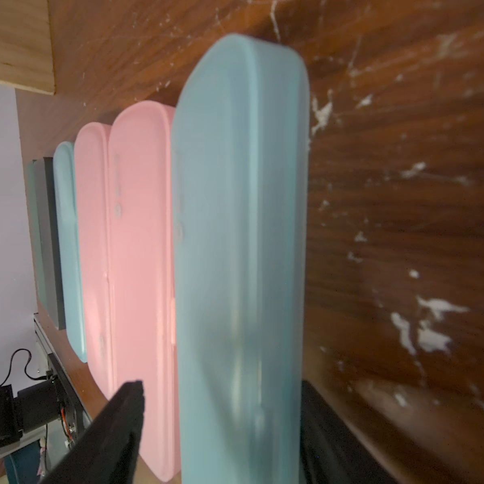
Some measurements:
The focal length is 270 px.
alignment offset from the gripper axis to the pink case seen at (90, 148)	left: 9 cm, then up: 6 cm
in-plane offset from the gripper's centerline to the light teal case seen at (240, 125)	right: 1 cm, then up: 8 cm
the pink case seen at (90, 148) ahead of fingertips along the gripper's axis	16 cm
